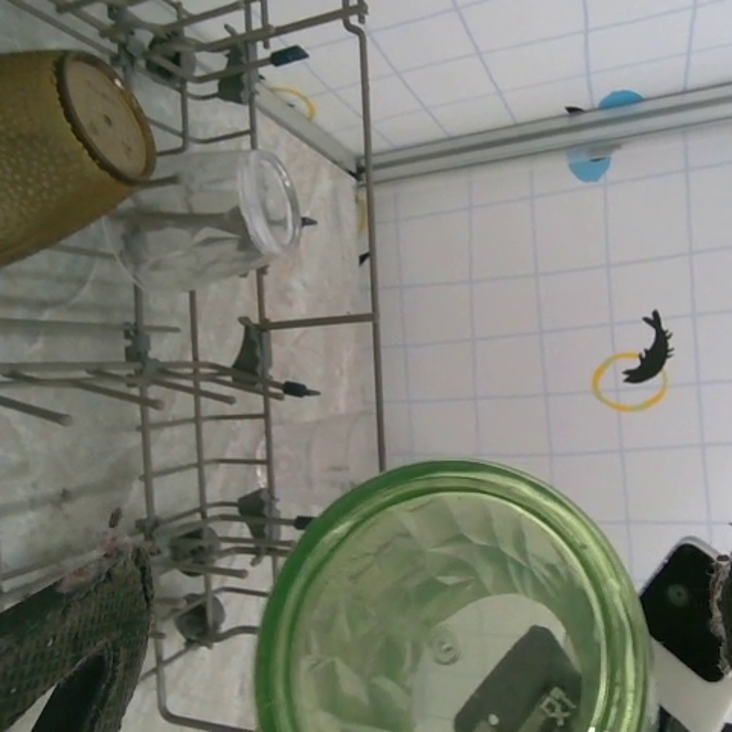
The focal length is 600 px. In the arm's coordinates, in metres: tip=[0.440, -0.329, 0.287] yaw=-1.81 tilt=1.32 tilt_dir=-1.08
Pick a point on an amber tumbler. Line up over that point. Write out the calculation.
Amber tumbler: at (35, 153)
Going straight down, the gripper lands: left of the picture
Offset right in the picture: about 0.032 m
Offset up in the picture: about 0.128 m
Picture right, in the arm's axes = (cos(yaw), sin(yaw)) = (cos(-1.81), sin(-1.81)) = (-0.237, -0.972)
Picture up, in the arm's axes = (-sin(yaw), cos(yaw)) = (0.972, -0.237)
Move = offset right * picture right + offset up * picture up = 0.032 * (-0.237, -0.972) + 0.128 * (0.972, -0.237) = (0.117, -0.061) m
Goal = tip + move = (0.440, -0.329) + (0.117, -0.061) = (0.557, -0.390) m
Distance to move = sqrt(0.117^2 + (-0.061)^2) = 0.132 m
Lined up before moving (within 0.02 m)? 0.132 >= 0.02, so no
